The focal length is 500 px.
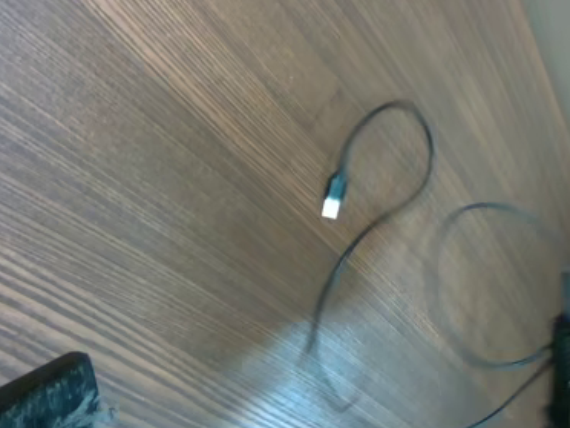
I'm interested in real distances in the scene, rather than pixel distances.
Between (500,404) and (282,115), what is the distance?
0.496 meters

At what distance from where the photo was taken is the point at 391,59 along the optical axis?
0.412 meters

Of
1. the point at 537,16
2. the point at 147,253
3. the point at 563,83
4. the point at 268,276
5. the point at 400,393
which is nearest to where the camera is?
the point at 147,253

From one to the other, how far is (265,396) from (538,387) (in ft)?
1.670

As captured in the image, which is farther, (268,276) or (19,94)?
(268,276)

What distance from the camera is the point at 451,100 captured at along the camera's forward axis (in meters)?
0.473

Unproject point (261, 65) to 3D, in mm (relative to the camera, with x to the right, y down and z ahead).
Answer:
(-15, -99, 332)

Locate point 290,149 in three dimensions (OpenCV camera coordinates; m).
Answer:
(0.005, -0.046, 0.356)

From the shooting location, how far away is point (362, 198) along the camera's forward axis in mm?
407

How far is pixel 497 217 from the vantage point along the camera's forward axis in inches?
21.88

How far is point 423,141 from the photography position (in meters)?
0.452

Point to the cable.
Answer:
(373, 224)

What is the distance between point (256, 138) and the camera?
337mm

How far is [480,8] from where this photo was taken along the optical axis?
486 millimetres

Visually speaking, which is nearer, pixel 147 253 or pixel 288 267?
pixel 147 253

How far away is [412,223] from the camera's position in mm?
455

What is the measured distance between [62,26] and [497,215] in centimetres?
47.4

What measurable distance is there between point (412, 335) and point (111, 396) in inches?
11.25
